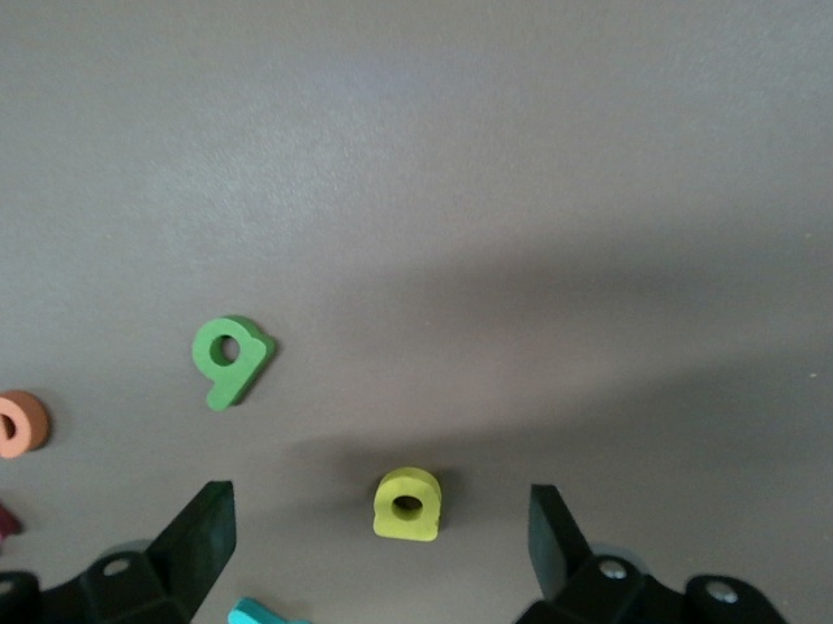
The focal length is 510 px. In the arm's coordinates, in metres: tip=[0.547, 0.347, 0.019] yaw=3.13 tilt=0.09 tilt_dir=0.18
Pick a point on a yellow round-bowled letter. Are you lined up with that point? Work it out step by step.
Yellow round-bowled letter: at (406, 505)
Where the gripper would land: (395, 468)
Error right in the image ≈ 0.004 m
Error up in the image ≈ -0.016 m
Image right, in the arm's axes = (cos(yaw), sin(yaw)) = (cos(3.13), sin(3.13)) = (-1.000, 0.012)
Image up, in the arm's axes = (-sin(yaw), cos(yaw)) = (-0.012, -1.000)
Move = error right · image right + error up · image up = 0.004 · (-1.000, 0.012) + (-0.016) · (-0.012, -1.000) = (-0.004, 0.016) m
Goal = tip + move = (0.547, 0.347) + (-0.004, 0.016) = (0.543, 0.363) m
Distance to move = √((-0.004)² + 0.016²) = 0.016 m
Lined up (within 0.02 m)? 0.016 < 0.02, so yes
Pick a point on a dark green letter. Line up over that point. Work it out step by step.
Dark green letter: at (231, 359)
Where the gripper would land: (395, 468)
Error right in the image ≈ -0.060 m
Error up in the image ≈ 0.040 m
Image right, in the arm's axes = (cos(yaw), sin(yaw)) = (cos(3.13), sin(3.13)) = (-1.000, 0.012)
Image up, in the arm's axes = (-sin(yaw), cos(yaw)) = (-0.012, -1.000)
Move = error right · image right + error up · image up = -0.060 · (-1.000, 0.012) + 0.040 · (-0.012, -1.000) = (0.060, -0.041) m
Goal = tip + move = (0.547, 0.347) + (0.060, -0.041) = (0.607, 0.306) m
Distance to move = √(0.060² + (-0.041)²) = 0.073 m
Already lined up (within 0.02 m)? 0.073 ≥ 0.02, so no
